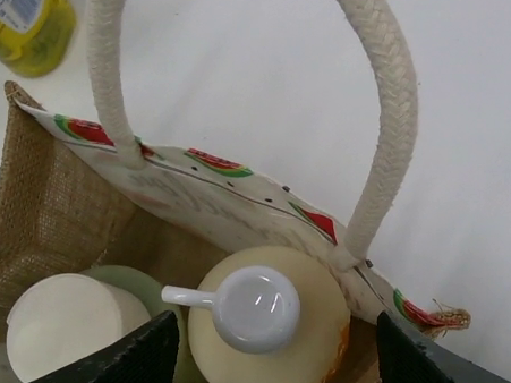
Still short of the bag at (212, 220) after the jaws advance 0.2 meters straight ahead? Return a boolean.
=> false
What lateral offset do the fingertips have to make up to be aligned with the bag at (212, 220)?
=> 4.0 centimeters left, more or less.
